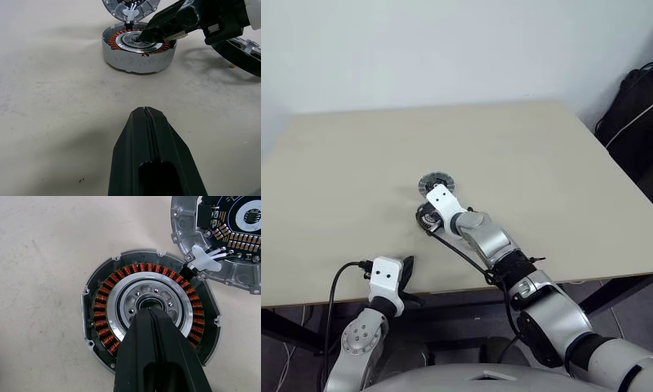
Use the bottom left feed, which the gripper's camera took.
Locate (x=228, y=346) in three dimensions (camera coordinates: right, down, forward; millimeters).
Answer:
(79, 42, 131)

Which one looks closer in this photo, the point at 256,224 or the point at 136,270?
the point at 256,224

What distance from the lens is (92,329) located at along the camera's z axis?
0.105m

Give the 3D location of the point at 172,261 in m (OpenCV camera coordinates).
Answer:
(0.033, -0.026, 0.129)

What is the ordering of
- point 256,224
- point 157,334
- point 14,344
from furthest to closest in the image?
point 14,344, point 256,224, point 157,334

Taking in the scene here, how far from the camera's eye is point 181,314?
4.42 inches

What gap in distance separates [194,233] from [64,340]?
0.386 ft

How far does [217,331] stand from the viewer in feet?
0.347

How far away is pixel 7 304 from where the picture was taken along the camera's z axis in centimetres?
12.5

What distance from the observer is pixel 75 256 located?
0.489 feet

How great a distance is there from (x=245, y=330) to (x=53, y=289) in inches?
6.46

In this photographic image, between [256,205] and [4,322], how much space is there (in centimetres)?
17.5

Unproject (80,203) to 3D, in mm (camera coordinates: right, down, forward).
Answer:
(-54, -99, 177)

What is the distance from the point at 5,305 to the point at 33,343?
3.9 centimetres

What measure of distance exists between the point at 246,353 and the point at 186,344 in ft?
0.329

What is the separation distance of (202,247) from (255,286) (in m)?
0.041

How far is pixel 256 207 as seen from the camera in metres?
0.084

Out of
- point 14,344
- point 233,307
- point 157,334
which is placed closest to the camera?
point 157,334

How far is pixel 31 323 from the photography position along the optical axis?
12.1cm

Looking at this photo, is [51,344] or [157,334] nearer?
[157,334]

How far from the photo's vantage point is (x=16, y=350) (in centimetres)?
11.3

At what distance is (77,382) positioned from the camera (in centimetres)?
10.9

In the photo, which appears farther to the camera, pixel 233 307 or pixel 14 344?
pixel 233 307
